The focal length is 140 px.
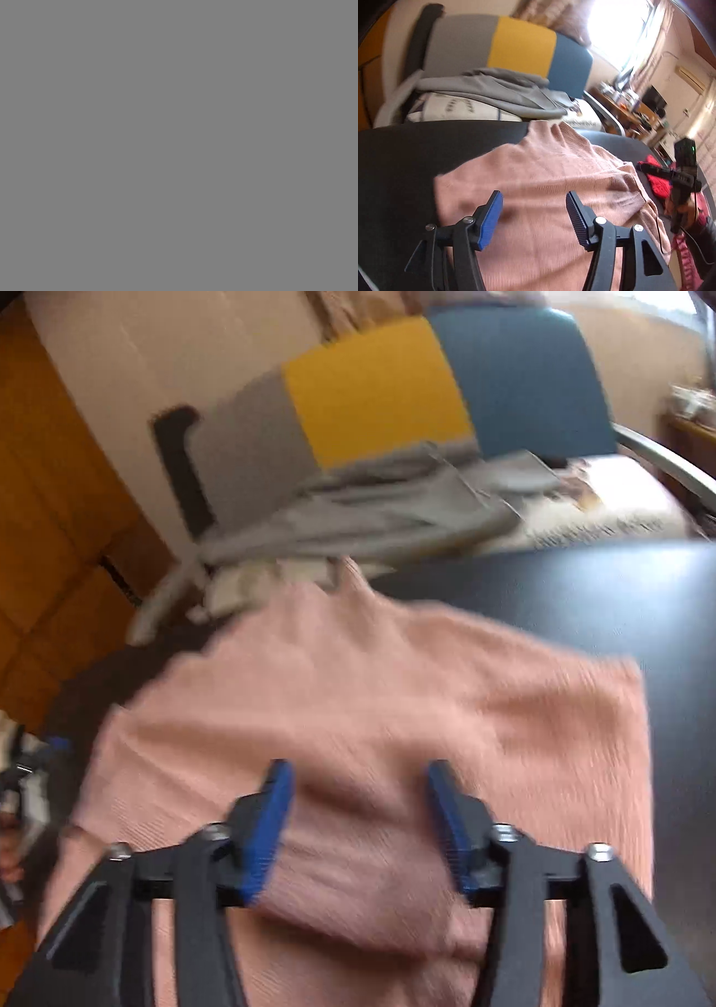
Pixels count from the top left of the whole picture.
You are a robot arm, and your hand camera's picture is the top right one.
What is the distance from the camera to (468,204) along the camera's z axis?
0.15m

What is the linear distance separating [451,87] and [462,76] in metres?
0.11

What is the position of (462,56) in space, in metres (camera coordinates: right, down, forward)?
(-0.387, -0.539, 0.532)

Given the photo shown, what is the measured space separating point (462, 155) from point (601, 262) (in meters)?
0.25

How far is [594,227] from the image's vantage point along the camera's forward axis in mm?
71

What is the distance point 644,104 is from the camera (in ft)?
6.03

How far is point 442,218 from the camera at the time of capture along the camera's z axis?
0.13m

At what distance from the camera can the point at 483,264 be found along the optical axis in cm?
11.0

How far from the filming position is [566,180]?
227 mm

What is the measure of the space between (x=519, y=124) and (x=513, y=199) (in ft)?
0.75

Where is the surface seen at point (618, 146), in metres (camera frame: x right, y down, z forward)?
(0.349, -0.037, 0.494)

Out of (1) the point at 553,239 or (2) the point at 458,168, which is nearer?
(1) the point at 553,239

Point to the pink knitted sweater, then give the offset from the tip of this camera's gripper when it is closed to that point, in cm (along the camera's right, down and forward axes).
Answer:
[548,175], offset (2.7, 0.0, 11.8)

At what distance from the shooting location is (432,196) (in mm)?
160

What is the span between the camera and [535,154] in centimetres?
26.9

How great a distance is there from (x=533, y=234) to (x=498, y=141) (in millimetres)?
200

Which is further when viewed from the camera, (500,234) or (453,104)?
(453,104)

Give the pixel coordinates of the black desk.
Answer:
(403, 161)
